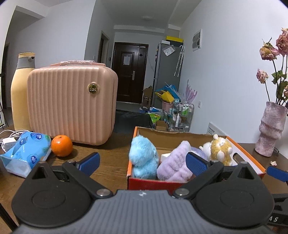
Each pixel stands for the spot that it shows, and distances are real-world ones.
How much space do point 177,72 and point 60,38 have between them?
2.643 metres

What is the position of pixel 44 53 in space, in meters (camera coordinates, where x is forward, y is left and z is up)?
(2.046, 2.113, 1.422)

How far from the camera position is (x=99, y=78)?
311 mm

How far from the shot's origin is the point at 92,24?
2046 millimetres

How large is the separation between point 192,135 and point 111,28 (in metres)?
4.238

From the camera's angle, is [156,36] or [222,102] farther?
[156,36]

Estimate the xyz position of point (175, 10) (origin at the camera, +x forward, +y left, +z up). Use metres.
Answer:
(2.093, -0.680, 2.329)

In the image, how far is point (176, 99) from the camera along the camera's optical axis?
2201 mm

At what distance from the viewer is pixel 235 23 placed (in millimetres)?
803

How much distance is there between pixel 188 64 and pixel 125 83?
265.5 cm

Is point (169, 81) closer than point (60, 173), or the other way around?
point (60, 173)

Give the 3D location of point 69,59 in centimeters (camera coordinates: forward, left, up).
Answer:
(214.1, 144.3, 119.8)

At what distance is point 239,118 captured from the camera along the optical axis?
0.897 m

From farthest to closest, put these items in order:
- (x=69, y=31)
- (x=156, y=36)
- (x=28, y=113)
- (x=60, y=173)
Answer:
(x=156, y=36) > (x=69, y=31) > (x=28, y=113) > (x=60, y=173)

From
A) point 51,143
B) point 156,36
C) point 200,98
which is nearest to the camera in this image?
point 51,143

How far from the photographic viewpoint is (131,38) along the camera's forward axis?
3.943 m

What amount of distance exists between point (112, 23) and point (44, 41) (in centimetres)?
219.4

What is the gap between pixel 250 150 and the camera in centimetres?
45.2

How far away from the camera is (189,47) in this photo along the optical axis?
7.104ft

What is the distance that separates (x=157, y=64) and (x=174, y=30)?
1.339 meters

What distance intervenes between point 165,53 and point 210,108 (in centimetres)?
176.5

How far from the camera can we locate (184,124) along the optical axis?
2.008 m

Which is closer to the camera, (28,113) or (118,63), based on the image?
(28,113)
